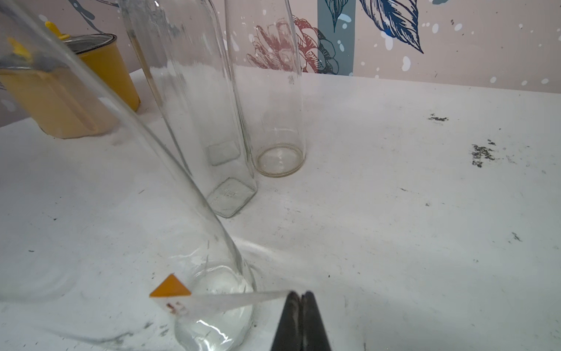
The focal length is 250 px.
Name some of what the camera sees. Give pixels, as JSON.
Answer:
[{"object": "label", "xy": [223, 299]}]

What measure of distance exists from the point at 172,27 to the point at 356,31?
18.05 inches

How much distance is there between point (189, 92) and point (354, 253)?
0.193 metres

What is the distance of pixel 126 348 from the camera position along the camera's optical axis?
0.205 m

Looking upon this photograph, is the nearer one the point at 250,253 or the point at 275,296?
the point at 275,296

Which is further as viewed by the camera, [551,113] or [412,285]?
[551,113]

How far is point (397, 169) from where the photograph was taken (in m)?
0.305

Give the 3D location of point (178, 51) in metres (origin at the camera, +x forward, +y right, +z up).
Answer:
(0.183, -0.073, 0.084)

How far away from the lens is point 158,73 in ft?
0.628

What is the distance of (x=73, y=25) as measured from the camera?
0.641 metres

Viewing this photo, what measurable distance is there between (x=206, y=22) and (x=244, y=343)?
224 mm

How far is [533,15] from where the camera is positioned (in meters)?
0.372

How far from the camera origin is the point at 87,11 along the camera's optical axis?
65.9cm

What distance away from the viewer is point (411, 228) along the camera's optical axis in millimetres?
241

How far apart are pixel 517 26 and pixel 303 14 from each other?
406 mm

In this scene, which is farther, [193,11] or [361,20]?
[361,20]

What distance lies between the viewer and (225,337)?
0.643 feet

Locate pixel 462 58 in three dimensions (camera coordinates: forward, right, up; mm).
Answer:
(451, 359, 214)
